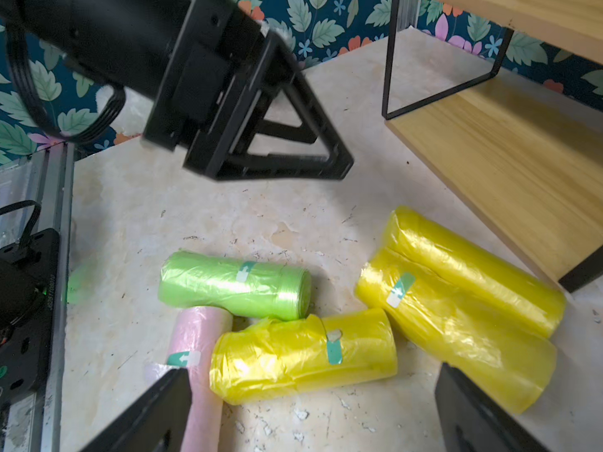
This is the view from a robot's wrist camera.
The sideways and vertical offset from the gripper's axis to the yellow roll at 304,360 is 2 mm to the left and 85 mm down.
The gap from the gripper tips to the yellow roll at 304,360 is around 115 mm.
